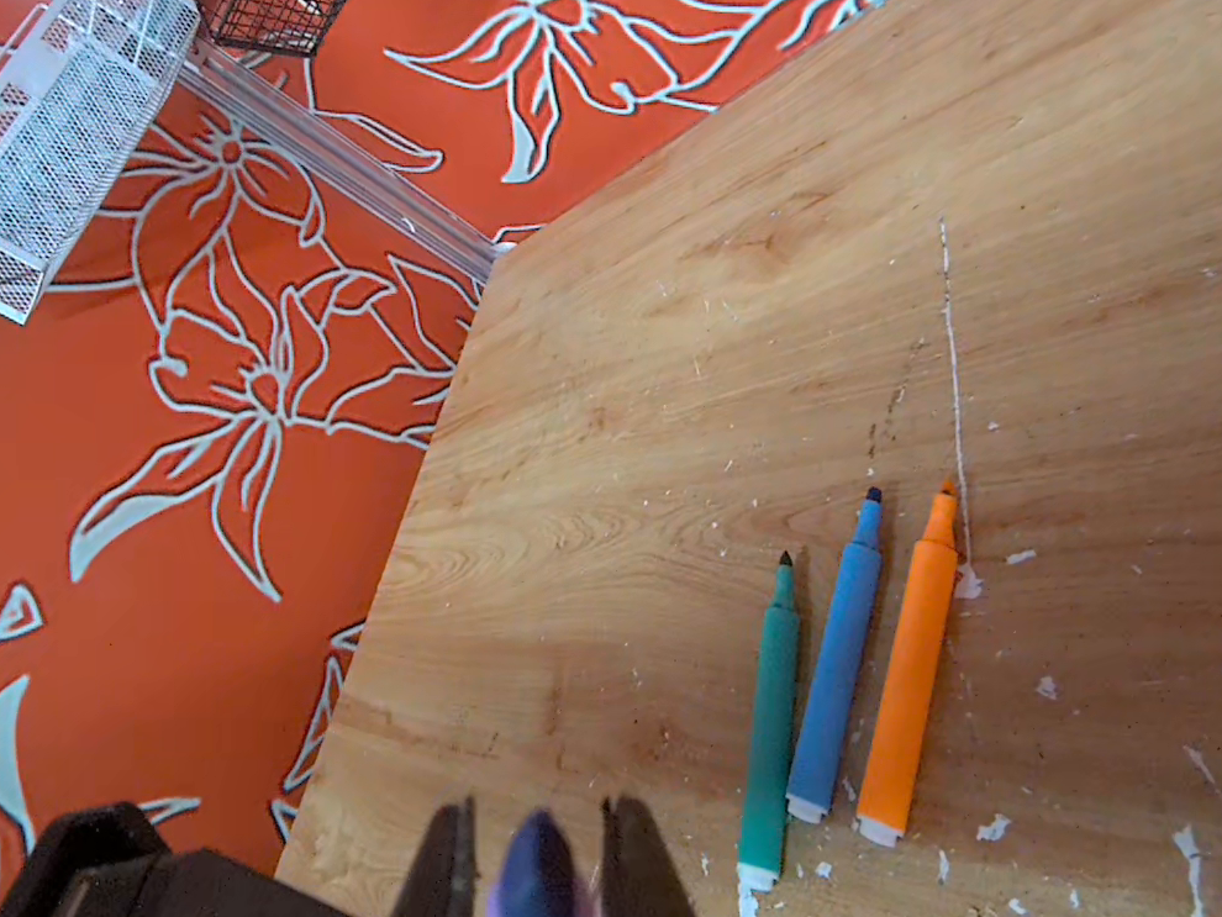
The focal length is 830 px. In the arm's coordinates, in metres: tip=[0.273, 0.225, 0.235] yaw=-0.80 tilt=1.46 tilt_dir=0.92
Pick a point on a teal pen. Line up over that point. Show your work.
Teal pen: at (770, 718)
Where the gripper would land: (532, 843)
Error right in the image ~ -0.108 m (measured in the arm's xy plane; from this camera angle, the point appears right of the landing spot)
Error up in the image ~ 0.141 m
Image right, in the arm's axes = (cos(yaw), sin(yaw)) = (cos(-0.80), sin(-0.80)) = (0.697, -0.717)
Image up, in the arm's axes = (-sin(yaw), cos(yaw)) = (0.717, 0.697)
Move = error right * image right + error up * image up = -0.108 * (0.697, -0.717) + 0.141 * (0.717, 0.697) = (0.026, 0.176) m
Target = tip + move = (0.273, 0.225) + (0.026, 0.176) = (0.299, 0.401) m
Length of the move = sqrt(0.026**2 + 0.176**2) = 0.178 m
Lined up already (within 0.02 m)? 0.178 >= 0.02, so no
